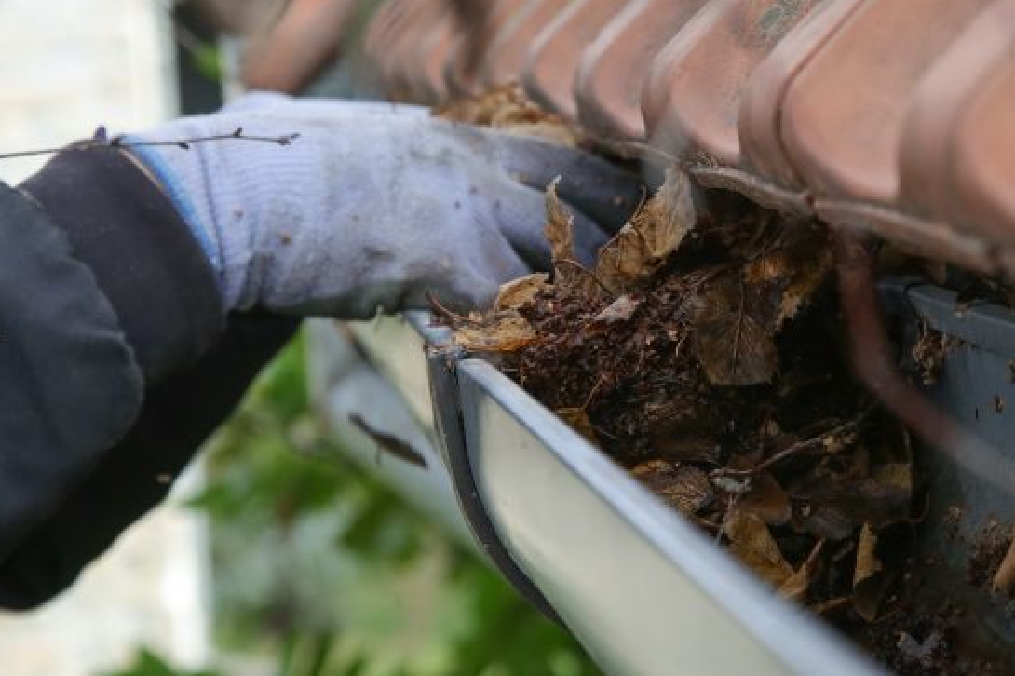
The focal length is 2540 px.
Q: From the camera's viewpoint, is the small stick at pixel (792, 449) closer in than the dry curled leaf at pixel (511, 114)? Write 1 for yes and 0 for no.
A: 1
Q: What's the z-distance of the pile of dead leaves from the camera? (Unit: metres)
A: 0.887 m
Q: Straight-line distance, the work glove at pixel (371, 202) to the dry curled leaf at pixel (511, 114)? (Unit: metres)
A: 0.093 m
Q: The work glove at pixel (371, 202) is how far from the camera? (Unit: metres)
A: 1.075 m
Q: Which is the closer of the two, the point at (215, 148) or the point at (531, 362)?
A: the point at (531, 362)
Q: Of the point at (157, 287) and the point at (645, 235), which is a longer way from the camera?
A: the point at (157, 287)
